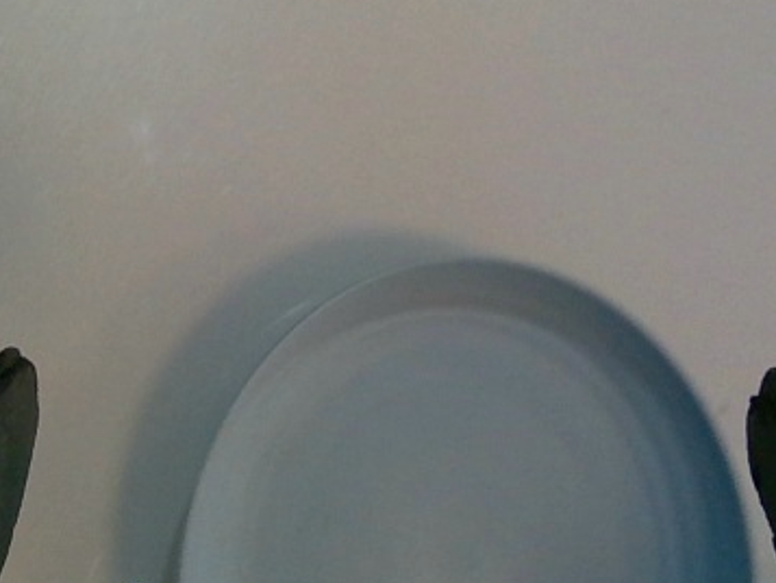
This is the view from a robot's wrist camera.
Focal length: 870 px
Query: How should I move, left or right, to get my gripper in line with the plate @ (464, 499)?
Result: right
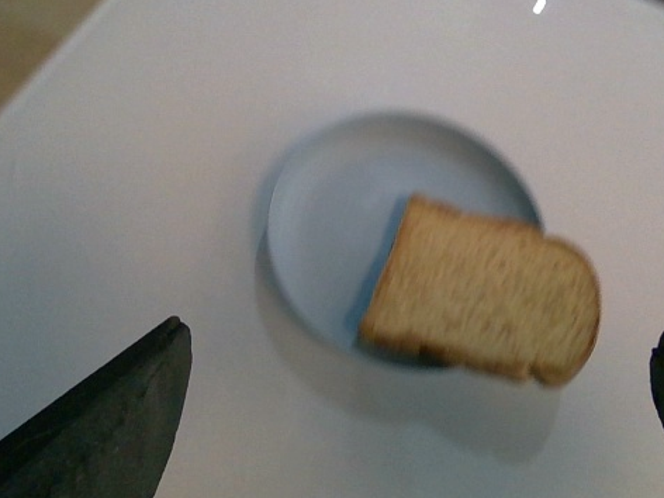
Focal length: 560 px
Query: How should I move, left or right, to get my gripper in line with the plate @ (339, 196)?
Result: left
